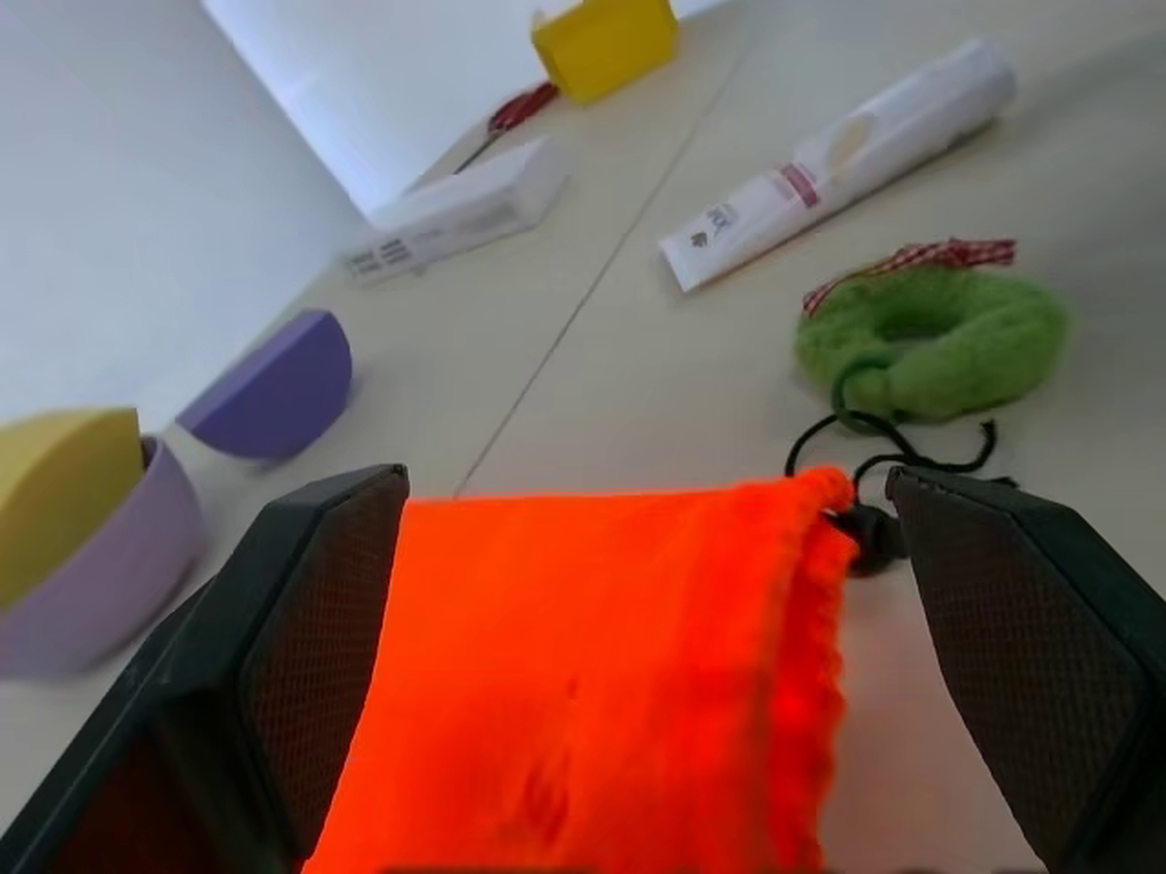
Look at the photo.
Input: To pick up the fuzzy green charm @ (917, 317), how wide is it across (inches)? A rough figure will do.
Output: Around 3 in across.
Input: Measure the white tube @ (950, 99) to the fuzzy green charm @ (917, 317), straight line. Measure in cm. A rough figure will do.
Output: Close to 13 cm.
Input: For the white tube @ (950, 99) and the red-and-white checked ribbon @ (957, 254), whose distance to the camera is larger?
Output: The farther one is the white tube.
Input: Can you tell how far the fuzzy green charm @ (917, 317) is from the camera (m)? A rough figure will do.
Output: The depth is 0.22 m.
